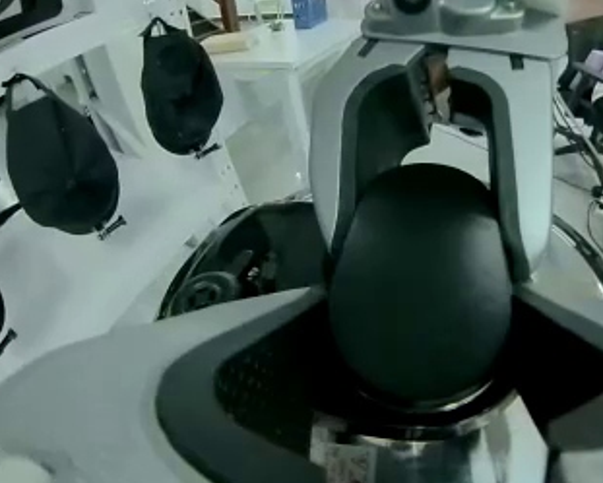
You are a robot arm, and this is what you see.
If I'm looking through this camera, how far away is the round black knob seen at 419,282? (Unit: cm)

Approximately 10.0 centimetres.

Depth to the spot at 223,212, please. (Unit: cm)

Approximately 80.7 centimetres.

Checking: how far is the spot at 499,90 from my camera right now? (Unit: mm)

Approximately 87 millimetres.

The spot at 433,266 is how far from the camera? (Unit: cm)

Approximately 9.9 centimetres.

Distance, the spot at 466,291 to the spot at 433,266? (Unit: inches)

Approximately 0.6 inches.

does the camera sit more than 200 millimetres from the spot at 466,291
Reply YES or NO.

NO.

